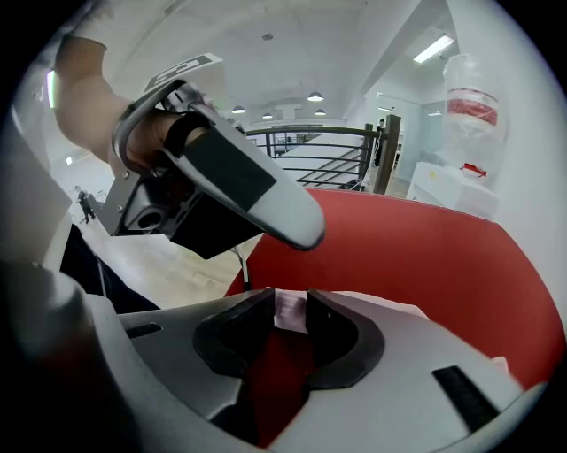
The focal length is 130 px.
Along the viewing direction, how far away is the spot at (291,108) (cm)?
Measured from the camera, the spot at (291,108) is 353.4 cm away.
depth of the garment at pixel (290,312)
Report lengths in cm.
Relative to the camera, the garment at pixel (290,312) sits at a depth of 8.9 cm.
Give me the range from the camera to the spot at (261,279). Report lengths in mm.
Looking through the camera, the spot at (261,279) is about 132 mm away.
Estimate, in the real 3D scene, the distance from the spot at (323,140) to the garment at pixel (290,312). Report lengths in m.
Going straight from the spot at (323,140) to the garment at pixel (290,312) covers 2.297 m.
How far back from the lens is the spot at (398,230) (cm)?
The estimated depth of the spot at (398,230) from the camera is 17.8 cm.
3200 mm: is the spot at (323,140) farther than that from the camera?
No
